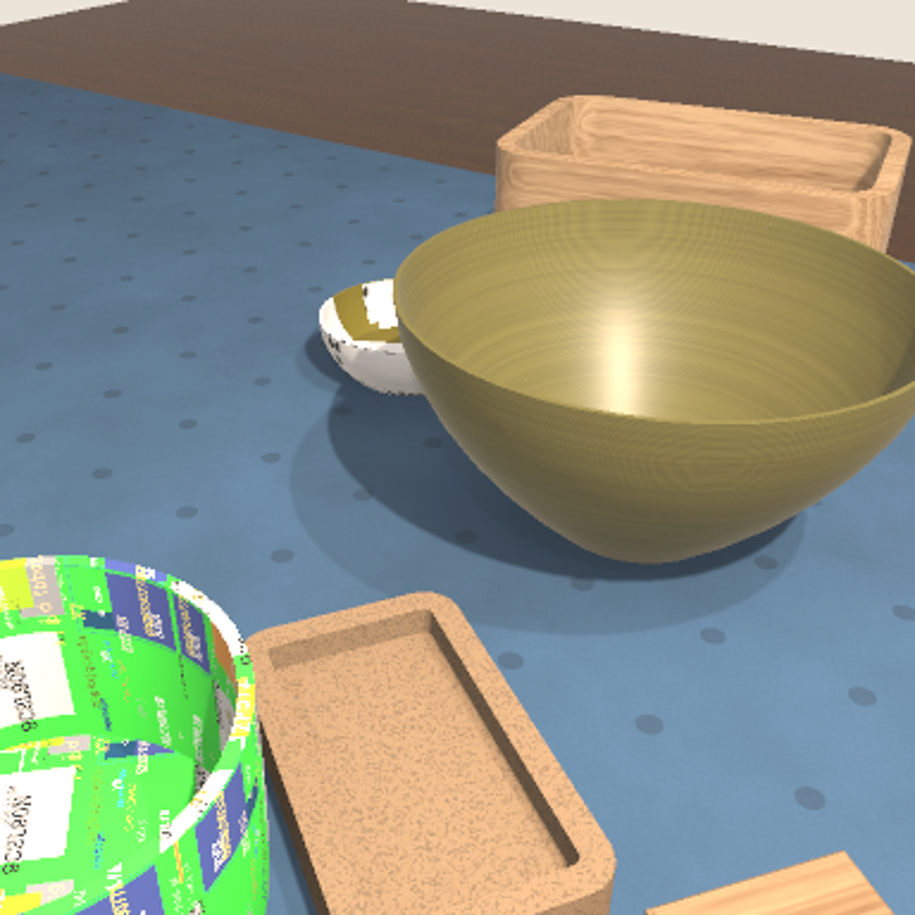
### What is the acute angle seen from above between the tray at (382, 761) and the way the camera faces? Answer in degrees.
23

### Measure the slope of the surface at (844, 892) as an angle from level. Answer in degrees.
0

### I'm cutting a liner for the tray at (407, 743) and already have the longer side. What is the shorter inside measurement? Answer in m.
0.045

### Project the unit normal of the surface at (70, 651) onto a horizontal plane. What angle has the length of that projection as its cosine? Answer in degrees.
1

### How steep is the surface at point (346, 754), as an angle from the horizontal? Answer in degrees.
0

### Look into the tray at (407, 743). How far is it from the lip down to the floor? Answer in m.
0.008

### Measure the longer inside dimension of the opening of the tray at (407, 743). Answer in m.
0.087

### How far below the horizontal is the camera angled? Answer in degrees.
32

